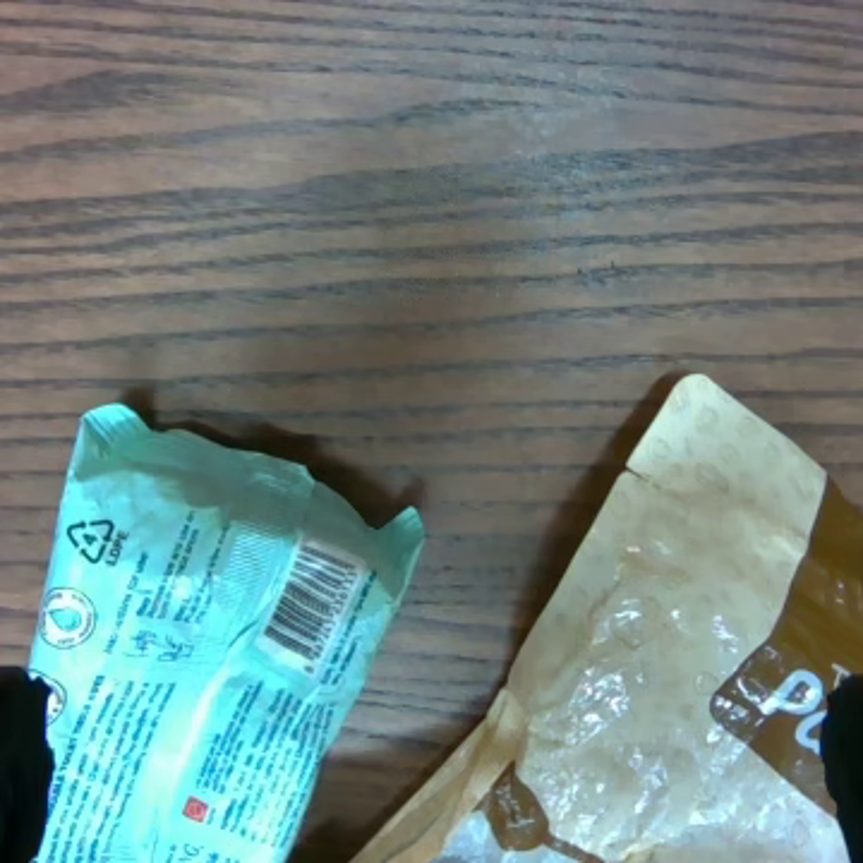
Operator: In gripper-forward terms, how far away is the green packet from the tips?
Options: 13.4 centimetres | 3.2 centimetres | 1.6 centimetres | 6.5 centimetres
Robot: 6.5 centimetres
Operator: In gripper-forward terms, how far away is the small white barcode label @ (x=329, y=574) from the tips?
Options: 3.5 centimetres | 6.8 centimetres
Robot: 6.8 centimetres
Operator: Is the small white barcode label @ (x=329, y=574) located on the left relative to the gripper in this image?
Options: No | Yes
Robot: Yes
Operator: Should you shift left or right to be lined up with the green packet?
Options: left | right
Robot: left
